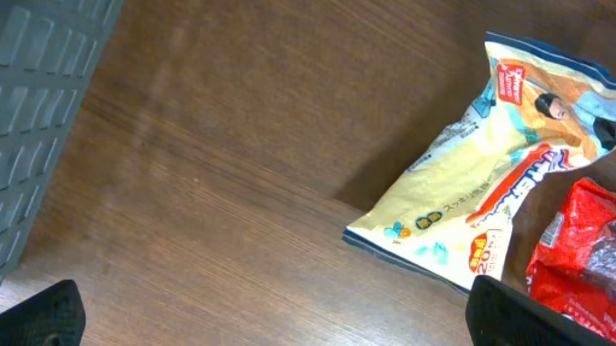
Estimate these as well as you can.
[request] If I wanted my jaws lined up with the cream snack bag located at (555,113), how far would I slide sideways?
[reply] 16.9 centimeters right.
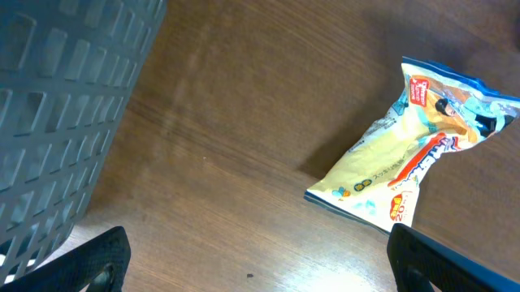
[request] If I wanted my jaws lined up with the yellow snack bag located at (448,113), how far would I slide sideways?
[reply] 16.9 centimeters right.
